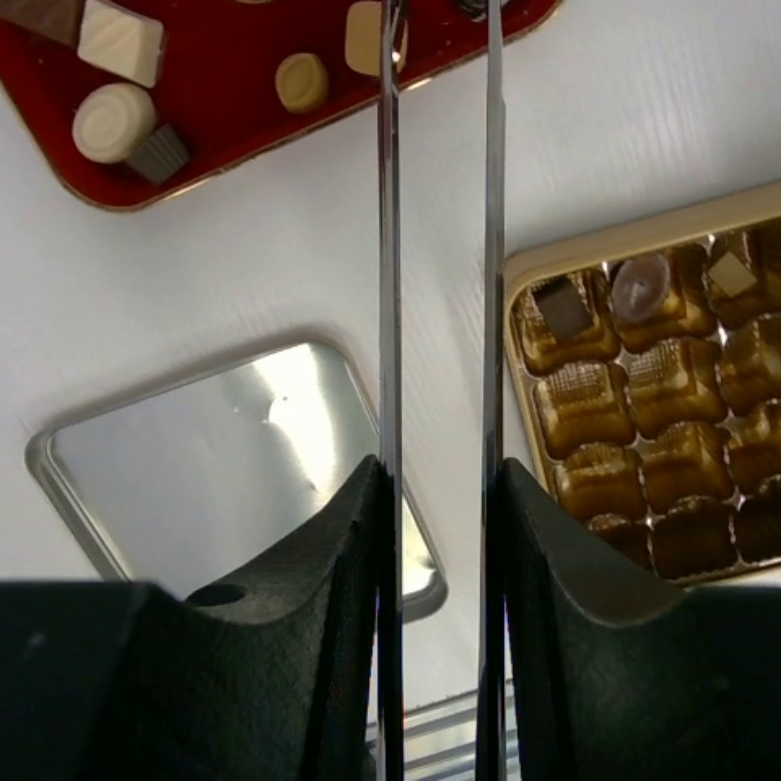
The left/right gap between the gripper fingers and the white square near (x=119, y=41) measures 13 cm to the left.
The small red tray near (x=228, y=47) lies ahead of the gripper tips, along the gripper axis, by 21 cm.
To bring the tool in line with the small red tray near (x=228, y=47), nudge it left.
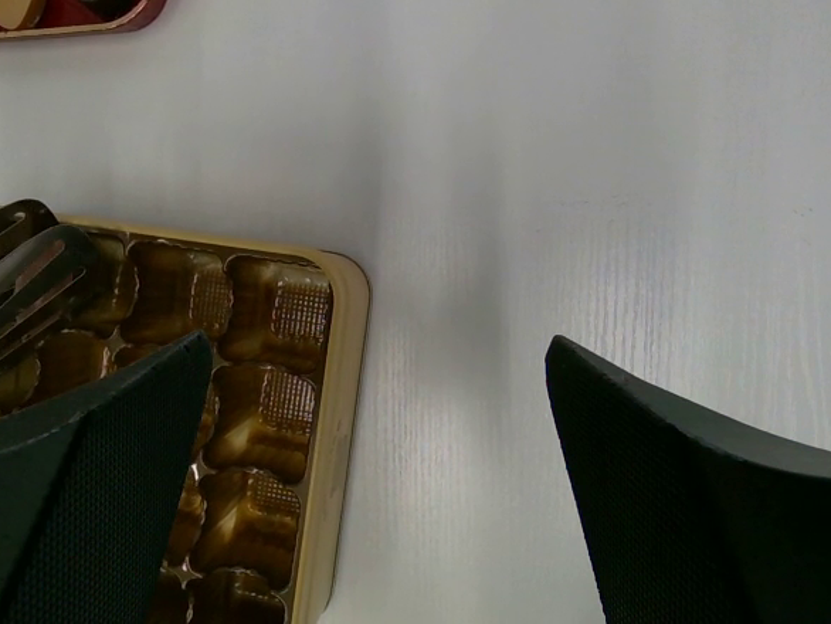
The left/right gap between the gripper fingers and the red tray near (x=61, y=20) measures 16 cm to the left.
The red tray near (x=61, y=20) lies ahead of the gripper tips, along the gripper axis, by 20 cm.
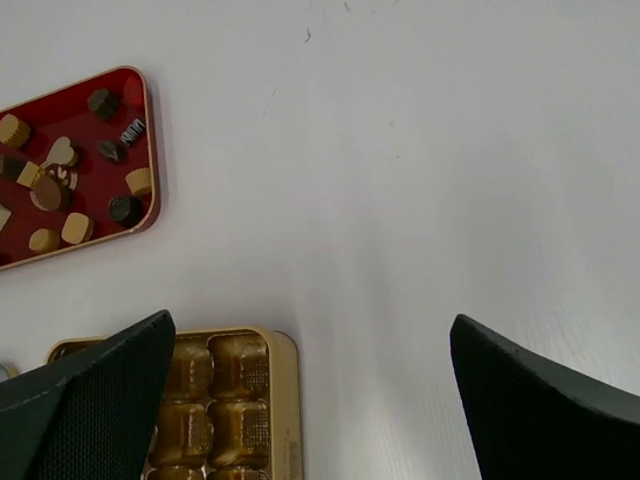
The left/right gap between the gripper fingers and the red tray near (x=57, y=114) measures 26 cm to the left.
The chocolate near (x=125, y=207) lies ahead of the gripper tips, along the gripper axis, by 21 cm.
